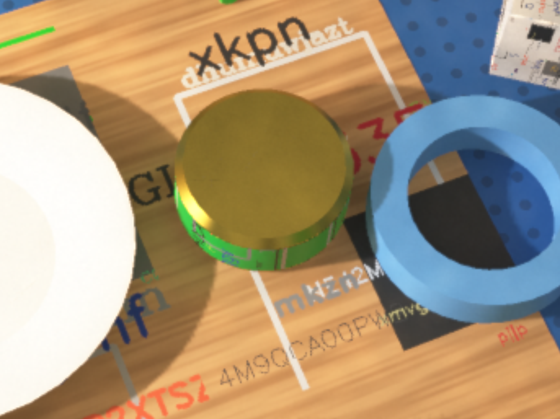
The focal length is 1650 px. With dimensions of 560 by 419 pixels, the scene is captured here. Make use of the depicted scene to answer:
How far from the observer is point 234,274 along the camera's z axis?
0.791 m

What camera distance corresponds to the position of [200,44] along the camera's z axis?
33.20 inches

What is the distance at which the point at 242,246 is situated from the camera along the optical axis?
76.4cm

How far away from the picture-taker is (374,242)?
2.597 ft

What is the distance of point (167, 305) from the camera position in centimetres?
78.2

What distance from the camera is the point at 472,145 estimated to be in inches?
32.39

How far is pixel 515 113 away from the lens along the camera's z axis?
0.809 m

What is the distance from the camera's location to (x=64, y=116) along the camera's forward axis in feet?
2.615

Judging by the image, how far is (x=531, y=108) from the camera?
31.90 inches
